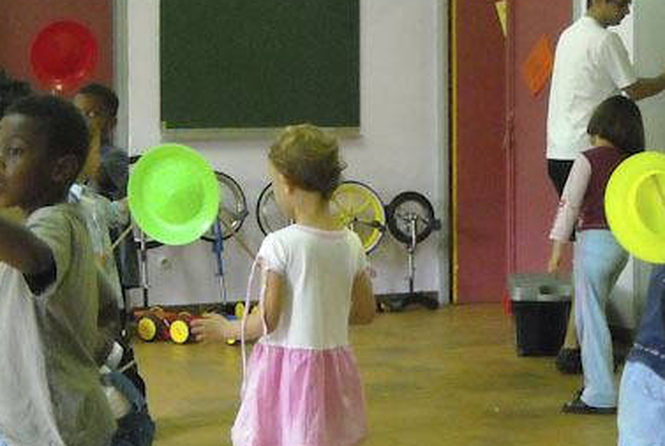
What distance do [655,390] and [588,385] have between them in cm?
270

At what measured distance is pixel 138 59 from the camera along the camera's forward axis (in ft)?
31.2

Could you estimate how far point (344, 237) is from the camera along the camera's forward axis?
3.78 meters

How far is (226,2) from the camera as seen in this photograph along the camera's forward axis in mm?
9668

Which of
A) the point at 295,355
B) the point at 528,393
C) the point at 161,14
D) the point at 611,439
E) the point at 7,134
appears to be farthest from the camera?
the point at 161,14

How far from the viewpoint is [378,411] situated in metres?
6.44

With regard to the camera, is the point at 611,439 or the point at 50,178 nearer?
the point at 50,178

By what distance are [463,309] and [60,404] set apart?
24.5 feet

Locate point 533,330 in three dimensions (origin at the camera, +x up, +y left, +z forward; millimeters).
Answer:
(-585, -1093, 7903)

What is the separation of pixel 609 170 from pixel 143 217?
284cm

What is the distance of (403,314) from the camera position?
32.3ft

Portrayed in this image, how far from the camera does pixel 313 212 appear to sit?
3.73 m

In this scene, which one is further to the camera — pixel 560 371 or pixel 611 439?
pixel 560 371

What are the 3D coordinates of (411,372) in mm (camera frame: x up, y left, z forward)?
(-766, -406, 7445)

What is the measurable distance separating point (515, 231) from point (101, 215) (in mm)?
5410

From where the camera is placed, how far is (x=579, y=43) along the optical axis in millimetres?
7360

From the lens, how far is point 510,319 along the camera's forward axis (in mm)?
9430

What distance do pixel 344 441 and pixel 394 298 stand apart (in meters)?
6.56

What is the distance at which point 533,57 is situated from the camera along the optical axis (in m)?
9.39

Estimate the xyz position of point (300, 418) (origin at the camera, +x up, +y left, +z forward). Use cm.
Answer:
(-49, 8, 367)

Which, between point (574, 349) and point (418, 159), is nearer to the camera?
point (574, 349)

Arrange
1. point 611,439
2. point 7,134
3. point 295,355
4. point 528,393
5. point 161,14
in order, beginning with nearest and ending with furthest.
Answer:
point 7,134 < point 295,355 < point 611,439 < point 528,393 < point 161,14

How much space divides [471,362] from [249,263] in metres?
2.61
